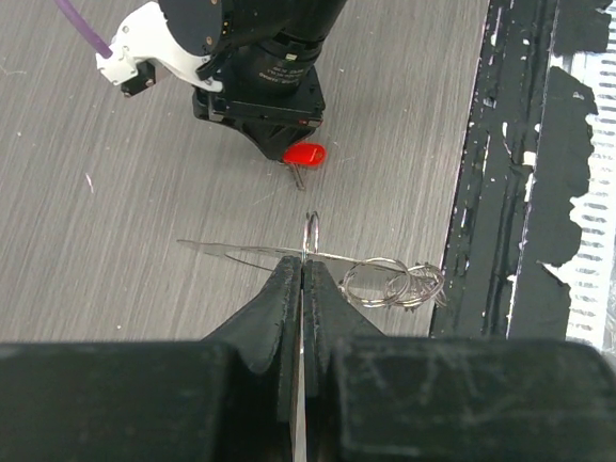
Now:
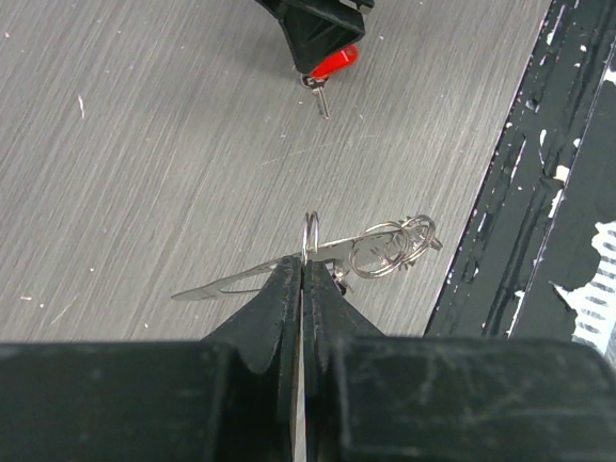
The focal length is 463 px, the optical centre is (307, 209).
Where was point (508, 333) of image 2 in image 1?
[508, 318]
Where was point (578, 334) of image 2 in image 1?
[575, 306]
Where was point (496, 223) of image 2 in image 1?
[477, 216]
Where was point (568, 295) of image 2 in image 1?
[558, 270]
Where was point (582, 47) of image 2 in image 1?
[525, 41]
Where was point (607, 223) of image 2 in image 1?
[581, 196]
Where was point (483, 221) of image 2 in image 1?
[464, 217]
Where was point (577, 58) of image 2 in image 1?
[522, 51]
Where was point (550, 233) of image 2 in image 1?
[529, 215]
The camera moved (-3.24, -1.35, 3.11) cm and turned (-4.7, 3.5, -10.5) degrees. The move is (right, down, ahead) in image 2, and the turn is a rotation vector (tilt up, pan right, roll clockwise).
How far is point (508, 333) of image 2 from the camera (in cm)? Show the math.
Same point in image 1: (508, 318)
Lens distortion: small
Corrected for the turn = (508, 318) rotated by (4.7, -3.5, 10.5) degrees = (453, 307)
Parallax in x = 453 - 508 = -55 px
Pixels from centre = 453 - 307 = 146 px
Depth = (focal length * move right - pixels from centre * move ahead) / parallax = (463 * (-3.24) - 146 * 3.11) / (-55) = (-1500.12 - 454.06) / (-55) = -1954.18 / (-55) = 35.5 cm
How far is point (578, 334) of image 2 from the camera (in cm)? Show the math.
Same point in image 1: (575, 306)
Lens distortion: small
Corrected for the turn = (575, 306) rotated by (4.7, -3.5, 10.5) degrees = (517, 307)
Parallax in x = 517 - 578 = -61 px
Pixels from centre = 517 - 307 = 210 px
Depth = (focal length * move right - pixels from centre * move ahead) / parallax = (463 * (-3.24) - 210 * 3.11) / (-61) = (-1500.12 - 653.1) / (-61) = -2153.22 / (-61) = 35.3 cm
